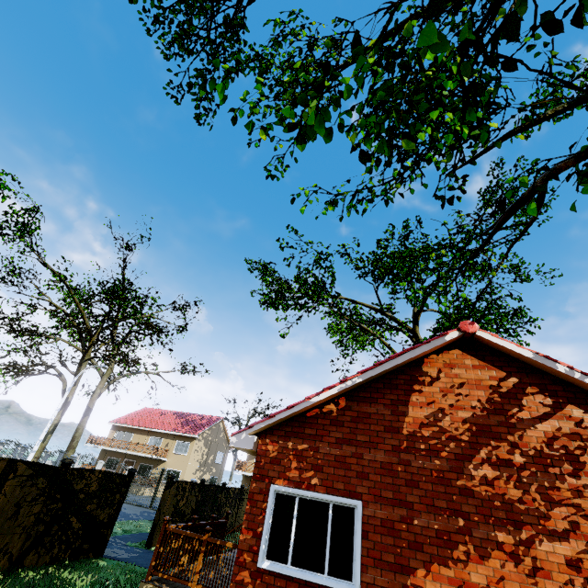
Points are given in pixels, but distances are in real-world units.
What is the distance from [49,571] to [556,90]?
22.6 m

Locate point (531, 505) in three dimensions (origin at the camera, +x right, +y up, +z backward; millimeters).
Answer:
(4434, -3953, -5488)

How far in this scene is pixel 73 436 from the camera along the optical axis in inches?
1490

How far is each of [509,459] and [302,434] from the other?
431cm

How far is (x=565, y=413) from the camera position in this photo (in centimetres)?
615

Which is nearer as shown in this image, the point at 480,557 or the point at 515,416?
the point at 480,557

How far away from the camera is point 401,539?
564 cm

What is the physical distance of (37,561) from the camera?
8.16m

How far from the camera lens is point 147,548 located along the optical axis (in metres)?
12.0

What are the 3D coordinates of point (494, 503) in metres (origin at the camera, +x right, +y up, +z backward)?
(3.84, -4.01, -5.62)

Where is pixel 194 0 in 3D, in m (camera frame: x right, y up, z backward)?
(-2.14, 6.29, -6.30)

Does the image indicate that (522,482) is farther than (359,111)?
Yes

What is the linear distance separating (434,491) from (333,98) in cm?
714

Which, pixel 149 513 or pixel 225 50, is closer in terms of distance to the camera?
pixel 225 50

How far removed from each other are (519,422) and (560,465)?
898mm

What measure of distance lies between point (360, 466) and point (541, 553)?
3232mm

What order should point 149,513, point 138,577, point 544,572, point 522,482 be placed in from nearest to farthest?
point 544,572, point 522,482, point 138,577, point 149,513

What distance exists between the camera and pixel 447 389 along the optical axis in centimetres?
695

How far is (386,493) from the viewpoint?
6094mm

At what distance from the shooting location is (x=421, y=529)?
18.6 feet

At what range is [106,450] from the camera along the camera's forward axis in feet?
125

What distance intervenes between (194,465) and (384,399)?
37.0 m

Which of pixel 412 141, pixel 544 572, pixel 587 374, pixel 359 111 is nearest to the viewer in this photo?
pixel 412 141
